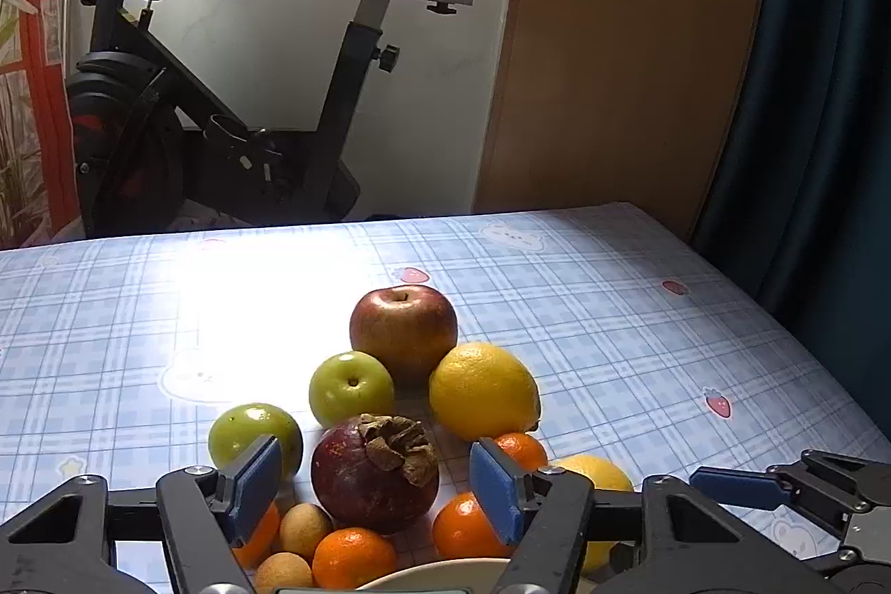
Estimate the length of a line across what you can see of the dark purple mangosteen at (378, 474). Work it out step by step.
Physical size ≈ 5.8 cm
Edge pixels: (311, 470), (439, 478)
Apparent size = √((439 - 311)² + (478 - 470)²) = 128 px
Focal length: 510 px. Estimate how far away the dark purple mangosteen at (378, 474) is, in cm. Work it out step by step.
Distance from the camera = focal length × physical size / apparent size = 510 × 5.8 / 128 = 23.1 cm
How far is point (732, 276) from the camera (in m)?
0.57
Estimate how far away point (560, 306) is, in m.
0.41
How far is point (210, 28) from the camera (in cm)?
111.7
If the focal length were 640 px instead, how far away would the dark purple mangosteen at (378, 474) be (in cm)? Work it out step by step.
Distance from the camera = focal length × physical size / apparent size = 640 × 5.8 / 128 = 29.0 cm
